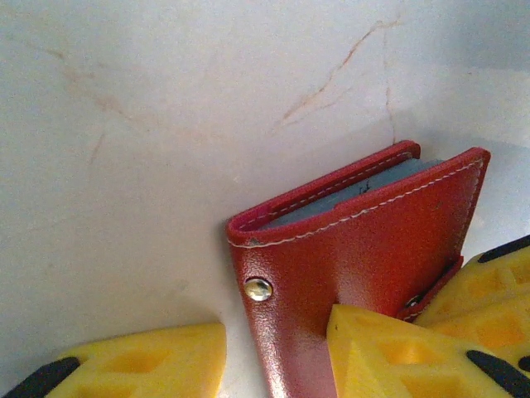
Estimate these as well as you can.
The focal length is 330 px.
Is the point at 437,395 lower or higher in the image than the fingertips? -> In the image, the point at 437,395 appears lower than the fingertips.
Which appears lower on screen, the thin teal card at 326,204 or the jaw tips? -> In the frame, the jaw tips appear lower than the thin teal card at 326,204.
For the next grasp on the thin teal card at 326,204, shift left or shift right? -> Pretty sure it's right.
